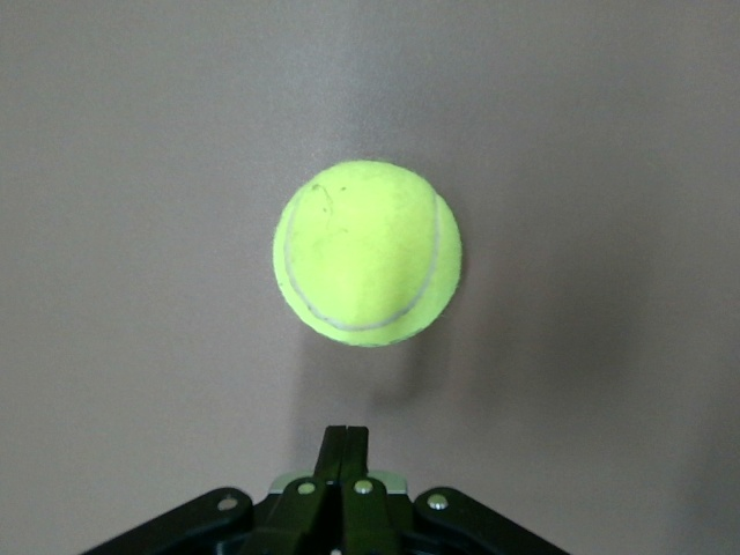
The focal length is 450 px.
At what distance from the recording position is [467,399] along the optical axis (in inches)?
7.81

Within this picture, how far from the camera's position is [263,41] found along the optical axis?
0.186 m

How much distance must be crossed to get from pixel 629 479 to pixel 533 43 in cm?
19.1

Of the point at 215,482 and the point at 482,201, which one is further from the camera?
the point at 215,482

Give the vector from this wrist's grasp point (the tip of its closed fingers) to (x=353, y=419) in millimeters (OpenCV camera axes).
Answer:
(1, 0, 39)

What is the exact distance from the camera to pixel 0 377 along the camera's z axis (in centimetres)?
21.5

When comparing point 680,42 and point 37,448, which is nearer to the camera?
point 680,42

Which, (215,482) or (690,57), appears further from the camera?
(215,482)

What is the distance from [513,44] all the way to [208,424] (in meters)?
0.213

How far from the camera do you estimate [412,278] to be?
15.2 centimetres

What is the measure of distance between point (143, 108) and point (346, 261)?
0.404 ft

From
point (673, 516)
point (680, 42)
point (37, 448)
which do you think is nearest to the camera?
point (680, 42)

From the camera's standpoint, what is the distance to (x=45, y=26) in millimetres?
192

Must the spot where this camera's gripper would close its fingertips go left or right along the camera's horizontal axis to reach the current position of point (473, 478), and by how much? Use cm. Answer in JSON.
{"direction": "right", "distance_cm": 5.6}

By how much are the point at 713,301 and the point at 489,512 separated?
0.480ft

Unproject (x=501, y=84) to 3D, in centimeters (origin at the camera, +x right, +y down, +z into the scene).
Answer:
(5.2, -8.0, 18.1)

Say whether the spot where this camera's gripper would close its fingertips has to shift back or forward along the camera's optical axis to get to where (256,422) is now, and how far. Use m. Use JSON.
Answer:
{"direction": "forward", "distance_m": 0.043}

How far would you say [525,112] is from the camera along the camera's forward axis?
0.595 ft

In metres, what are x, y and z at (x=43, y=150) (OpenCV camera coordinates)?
(-0.148, -0.059, 0.200)

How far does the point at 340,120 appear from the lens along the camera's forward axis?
18.8 centimetres

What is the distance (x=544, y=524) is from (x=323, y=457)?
12.7 cm

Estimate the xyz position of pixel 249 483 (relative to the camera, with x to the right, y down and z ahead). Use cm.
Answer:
(-5.9, 9.6, 21.2)

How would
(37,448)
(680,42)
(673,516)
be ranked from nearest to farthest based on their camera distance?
(680,42), (673,516), (37,448)

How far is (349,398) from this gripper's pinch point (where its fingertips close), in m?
0.040

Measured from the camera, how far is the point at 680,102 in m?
0.176

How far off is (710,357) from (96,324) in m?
0.273

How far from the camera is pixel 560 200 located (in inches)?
7.27
